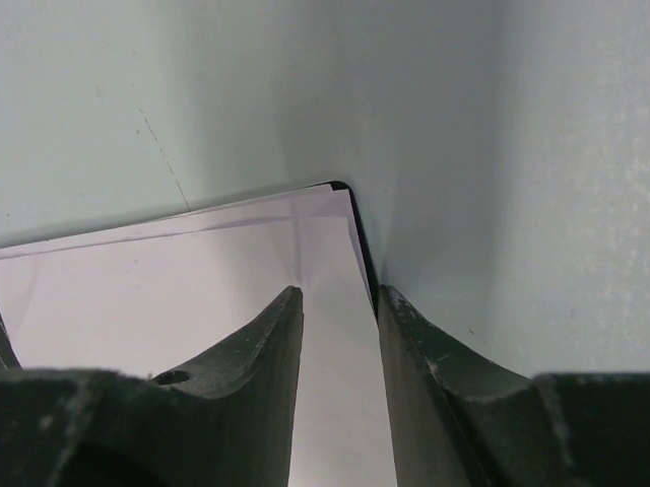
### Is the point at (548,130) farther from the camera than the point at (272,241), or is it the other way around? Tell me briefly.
The point at (272,241) is further.

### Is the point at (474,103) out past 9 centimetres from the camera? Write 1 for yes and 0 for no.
1

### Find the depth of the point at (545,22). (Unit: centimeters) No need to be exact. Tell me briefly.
It's roughly 11 centimetres from the lens.

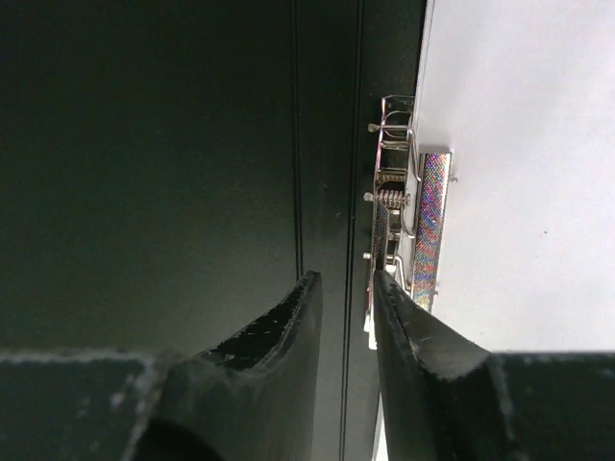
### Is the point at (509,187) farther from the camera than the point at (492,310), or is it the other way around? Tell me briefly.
The point at (492,310) is further.

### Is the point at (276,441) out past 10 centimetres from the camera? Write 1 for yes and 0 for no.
0

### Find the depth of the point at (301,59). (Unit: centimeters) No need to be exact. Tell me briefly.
It's roughly 13 centimetres from the lens.

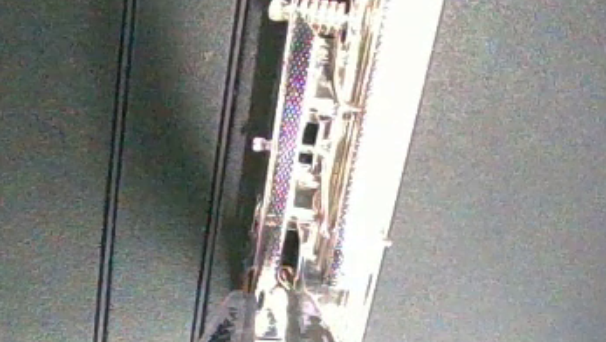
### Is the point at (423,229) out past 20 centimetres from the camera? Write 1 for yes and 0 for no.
0

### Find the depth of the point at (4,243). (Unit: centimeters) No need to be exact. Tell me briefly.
It's roughly 14 centimetres from the lens.

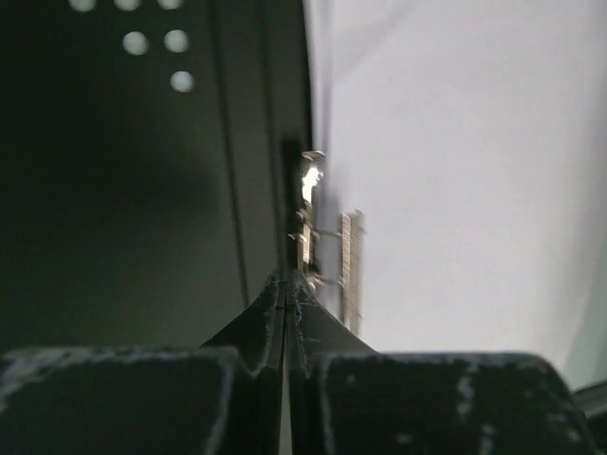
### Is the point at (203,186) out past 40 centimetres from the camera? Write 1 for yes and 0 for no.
0

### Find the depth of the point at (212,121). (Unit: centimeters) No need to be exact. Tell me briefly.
It's roughly 17 centimetres from the lens.

